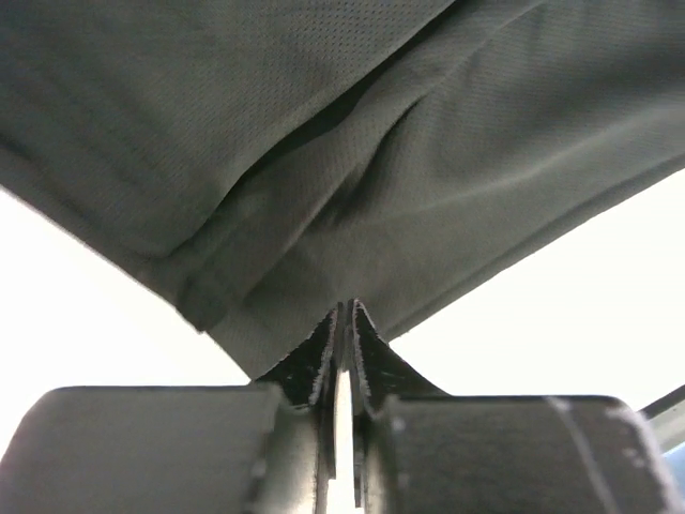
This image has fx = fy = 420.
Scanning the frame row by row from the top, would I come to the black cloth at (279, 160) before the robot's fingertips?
yes

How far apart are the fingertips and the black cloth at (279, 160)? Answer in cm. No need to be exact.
6

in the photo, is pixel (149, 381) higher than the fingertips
no

